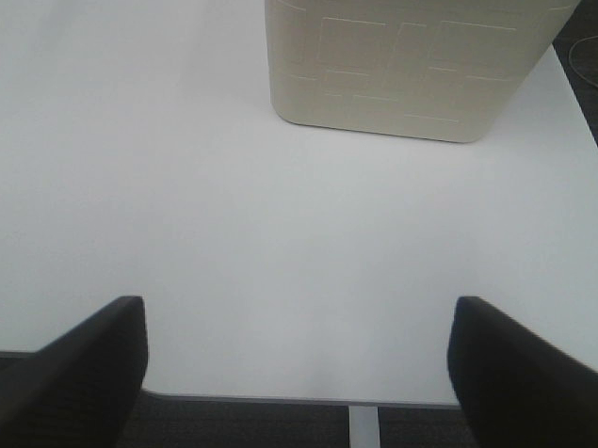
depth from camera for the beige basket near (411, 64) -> 37.7cm
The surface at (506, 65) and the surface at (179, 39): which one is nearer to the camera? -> the surface at (506, 65)
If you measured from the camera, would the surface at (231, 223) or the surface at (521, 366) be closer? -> the surface at (521, 366)
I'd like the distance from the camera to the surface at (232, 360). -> 33.9cm
